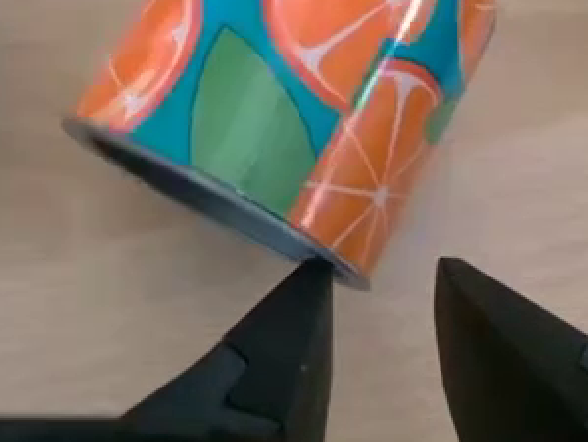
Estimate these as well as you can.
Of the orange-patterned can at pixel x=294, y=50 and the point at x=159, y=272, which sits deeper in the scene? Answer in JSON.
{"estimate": "point at x=159, y=272"}
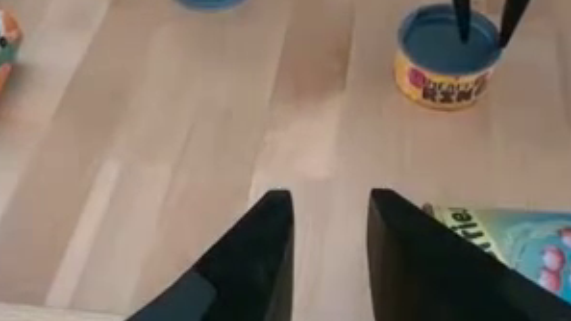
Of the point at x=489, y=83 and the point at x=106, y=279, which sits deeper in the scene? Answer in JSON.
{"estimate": "point at x=489, y=83"}
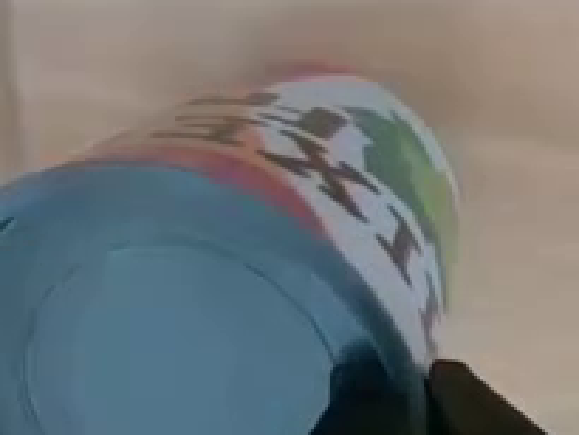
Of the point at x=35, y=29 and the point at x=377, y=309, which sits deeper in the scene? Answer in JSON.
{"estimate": "point at x=35, y=29"}
